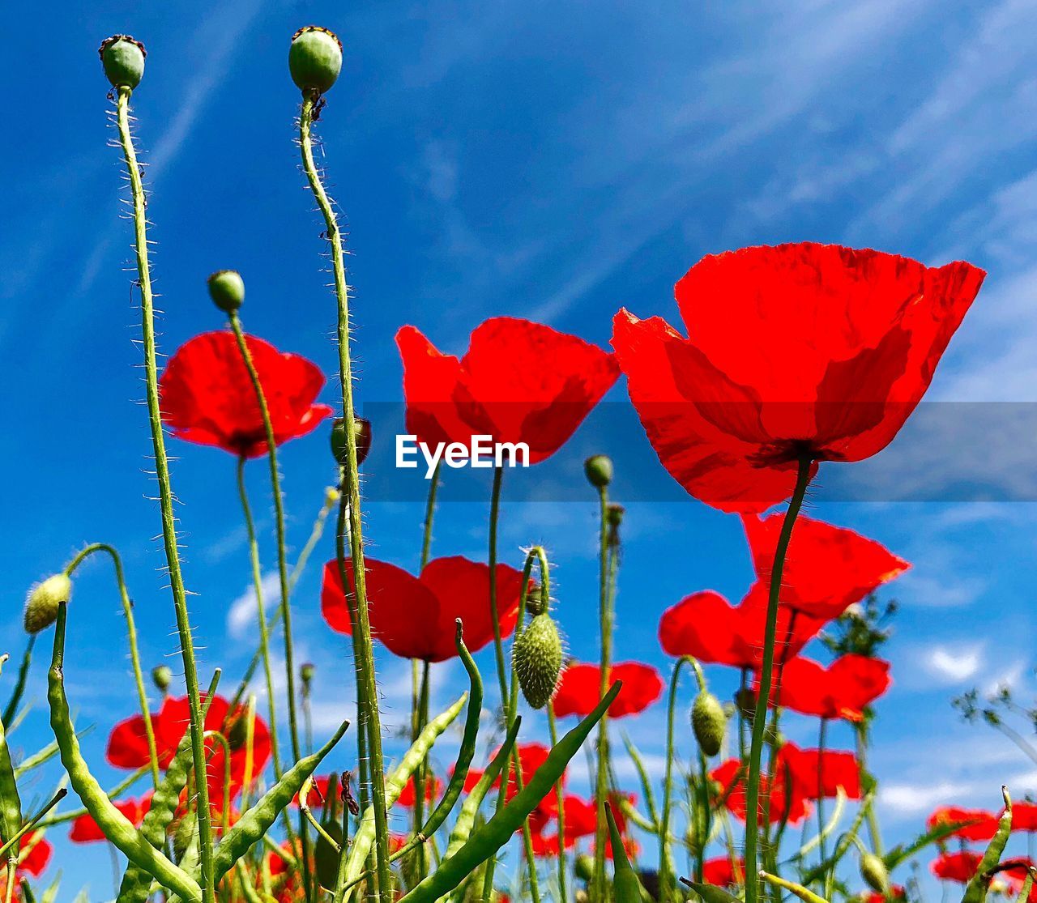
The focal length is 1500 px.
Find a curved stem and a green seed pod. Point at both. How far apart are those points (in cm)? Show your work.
Curved stem: at (132, 644), depth ~ 37.0 cm
Green seed pod: at (538, 659), depth ~ 35.0 cm
Offset in the image plane ~ 10.0 cm
Depth offset = 37.0 - 35.0 = 2.0 cm
Total distance = sqrt(offset in the image plane**2 + depth offset**2) = sqrt(10.0**2 + 2.0**2) = 10.2 cm
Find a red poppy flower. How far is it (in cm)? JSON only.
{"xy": [786, 364], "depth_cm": 27.9}
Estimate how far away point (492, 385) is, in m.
0.376
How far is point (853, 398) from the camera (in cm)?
27.5
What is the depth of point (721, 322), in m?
0.281
